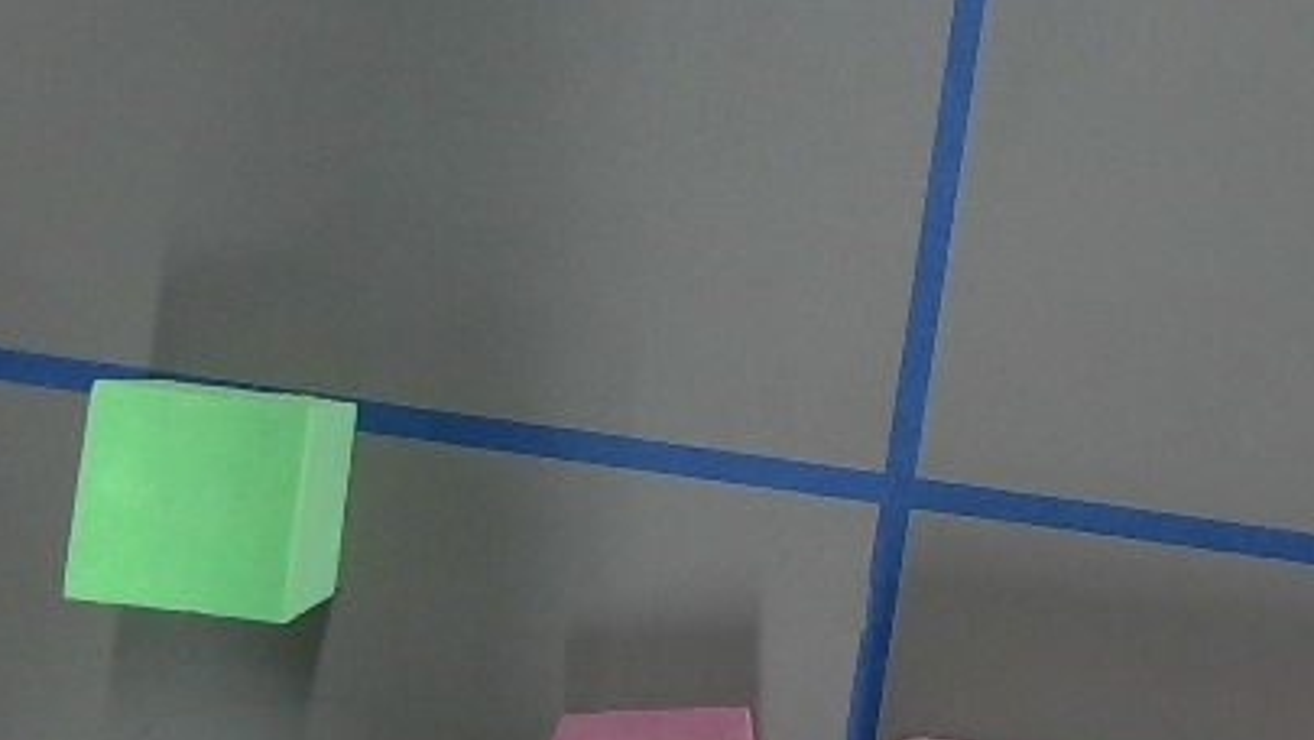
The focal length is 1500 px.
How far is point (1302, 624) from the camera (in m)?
0.49
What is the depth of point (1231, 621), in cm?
49.2
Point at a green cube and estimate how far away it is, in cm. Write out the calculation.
Location: (209, 485)
Endpoints: (79, 484), (343, 516)
Apparent size = sqrt((343 - 79)^2 + (516 - 484)^2) = 266 px
Real size ≈ 7.5 cm
Depth = focal length * real size / apparent size = 1500 * 7.5 / 266 = 42.3 cm
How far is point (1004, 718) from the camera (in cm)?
48.6
